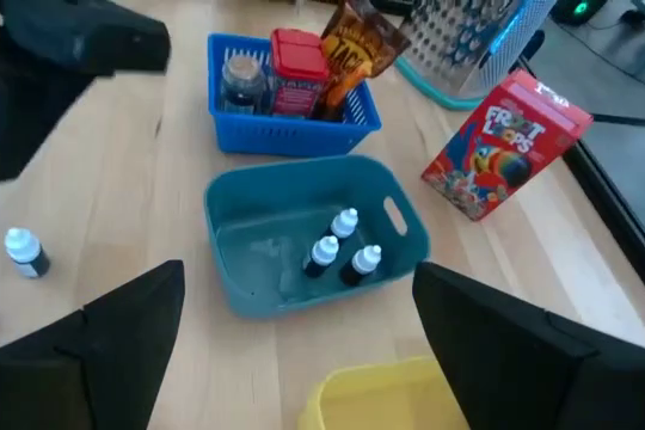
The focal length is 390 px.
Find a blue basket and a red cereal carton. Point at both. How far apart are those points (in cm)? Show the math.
Blue basket: pixel (293, 124), depth: about 32.7 cm
Red cereal carton: pixel (507, 143), depth: about 32.4 cm
Offset in the image plane: about 18.0 cm
Depth offset = 32.7 - 32.4 = 0.3 cm
Total distance = sqrt(offset in the image plane^2 + depth offset^2) = sqrt(18.0^2 + 0.3^2) = 18.0 cm
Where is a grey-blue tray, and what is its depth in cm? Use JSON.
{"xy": [293, 256], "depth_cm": 31.8}
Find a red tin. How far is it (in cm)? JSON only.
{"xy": [301, 67], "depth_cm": 31.9}
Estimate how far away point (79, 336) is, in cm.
6.4
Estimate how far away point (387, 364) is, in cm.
22.0
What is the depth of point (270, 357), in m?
0.27
